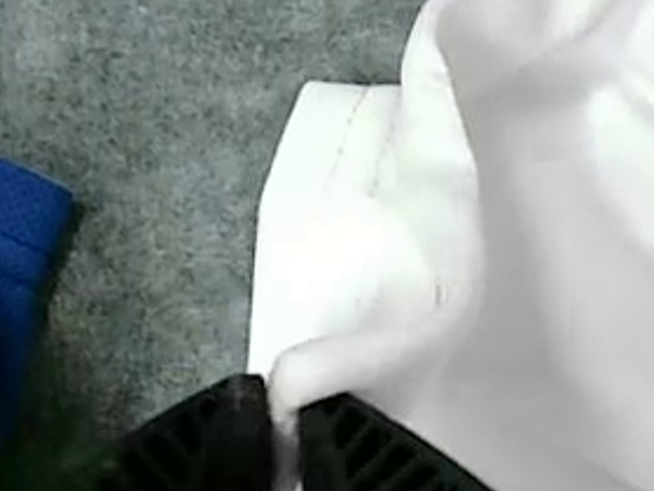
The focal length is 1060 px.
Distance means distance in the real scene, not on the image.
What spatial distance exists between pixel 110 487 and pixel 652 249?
4.31 inches

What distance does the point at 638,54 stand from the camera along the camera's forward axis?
18.1 cm

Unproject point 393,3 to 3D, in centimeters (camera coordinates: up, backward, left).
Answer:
(5.1, -22.4, -1.4)

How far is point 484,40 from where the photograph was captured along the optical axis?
177 millimetres

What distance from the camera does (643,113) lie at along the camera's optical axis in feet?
0.60

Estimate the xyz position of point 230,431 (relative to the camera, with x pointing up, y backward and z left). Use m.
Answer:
(-0.021, -0.119, 0.011)

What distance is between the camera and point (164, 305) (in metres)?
0.22

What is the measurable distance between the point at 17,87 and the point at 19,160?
0.054ft

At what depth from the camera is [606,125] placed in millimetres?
184

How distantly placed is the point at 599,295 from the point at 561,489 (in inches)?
1.31

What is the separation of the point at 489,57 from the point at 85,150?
97 millimetres

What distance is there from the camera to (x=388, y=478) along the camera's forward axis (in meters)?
0.11

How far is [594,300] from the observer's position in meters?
0.18

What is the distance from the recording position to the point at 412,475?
0.11m

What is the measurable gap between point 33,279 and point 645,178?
0.13 metres

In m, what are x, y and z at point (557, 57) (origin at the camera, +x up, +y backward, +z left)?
(0.032, -0.180, -0.039)

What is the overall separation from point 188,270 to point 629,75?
0.10 metres

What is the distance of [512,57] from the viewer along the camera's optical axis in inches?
7.03
